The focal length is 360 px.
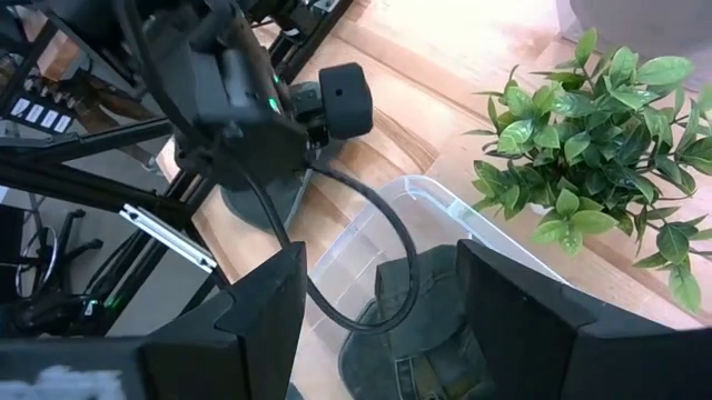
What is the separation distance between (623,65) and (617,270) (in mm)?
185

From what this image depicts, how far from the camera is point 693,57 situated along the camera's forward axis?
0.972 feet

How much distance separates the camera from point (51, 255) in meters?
2.301

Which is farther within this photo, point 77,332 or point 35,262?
point 35,262

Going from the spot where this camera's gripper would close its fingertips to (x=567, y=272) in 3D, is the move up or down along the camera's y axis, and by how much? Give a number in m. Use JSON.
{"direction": "down", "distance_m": 0.046}

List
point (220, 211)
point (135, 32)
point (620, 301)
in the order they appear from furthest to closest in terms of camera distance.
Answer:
point (220, 211), point (620, 301), point (135, 32)

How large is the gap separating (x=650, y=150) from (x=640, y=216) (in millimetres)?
42

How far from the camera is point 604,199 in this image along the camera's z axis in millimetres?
232

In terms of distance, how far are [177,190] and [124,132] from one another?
159mm

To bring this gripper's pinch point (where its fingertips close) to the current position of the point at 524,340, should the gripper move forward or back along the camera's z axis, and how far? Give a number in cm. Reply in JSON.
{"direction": "back", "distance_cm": 3.7}

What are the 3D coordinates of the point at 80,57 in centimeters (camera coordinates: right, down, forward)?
(-93.1, -48.5, 121.0)

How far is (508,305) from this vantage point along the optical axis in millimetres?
78

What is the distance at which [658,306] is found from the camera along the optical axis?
0.936ft

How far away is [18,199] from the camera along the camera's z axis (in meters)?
2.959

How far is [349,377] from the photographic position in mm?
380

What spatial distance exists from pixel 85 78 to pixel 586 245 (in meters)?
1.619

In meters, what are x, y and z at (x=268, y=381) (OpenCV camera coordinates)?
(-0.017, 0.035, 0.070)

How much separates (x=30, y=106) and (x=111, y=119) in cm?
28.4

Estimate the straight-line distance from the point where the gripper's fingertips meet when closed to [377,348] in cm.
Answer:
29.0

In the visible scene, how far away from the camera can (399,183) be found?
0.848ft

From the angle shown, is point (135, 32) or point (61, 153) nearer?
point (135, 32)

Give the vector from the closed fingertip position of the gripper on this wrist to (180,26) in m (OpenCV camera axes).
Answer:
(-0.100, -0.108, 0.075)

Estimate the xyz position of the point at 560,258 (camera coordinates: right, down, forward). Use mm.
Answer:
(186, 53, 326)

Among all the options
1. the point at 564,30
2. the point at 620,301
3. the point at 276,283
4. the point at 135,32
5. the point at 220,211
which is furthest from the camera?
the point at 220,211

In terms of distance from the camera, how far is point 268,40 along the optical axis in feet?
1.956

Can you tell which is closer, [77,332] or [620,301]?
[620,301]

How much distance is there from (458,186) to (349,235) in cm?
17.4
